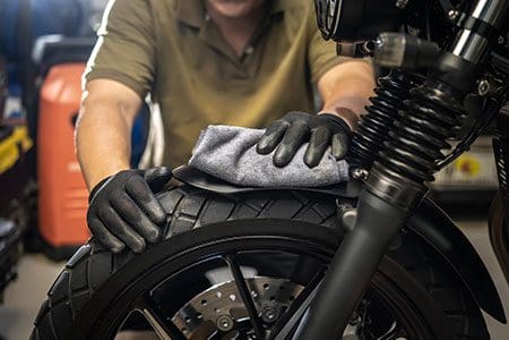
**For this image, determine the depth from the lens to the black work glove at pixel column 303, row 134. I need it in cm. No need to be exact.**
148

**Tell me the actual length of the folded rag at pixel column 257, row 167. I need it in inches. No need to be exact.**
9

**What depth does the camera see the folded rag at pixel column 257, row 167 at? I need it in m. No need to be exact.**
1.43

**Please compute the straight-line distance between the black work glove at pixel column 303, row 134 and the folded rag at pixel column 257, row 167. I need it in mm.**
93

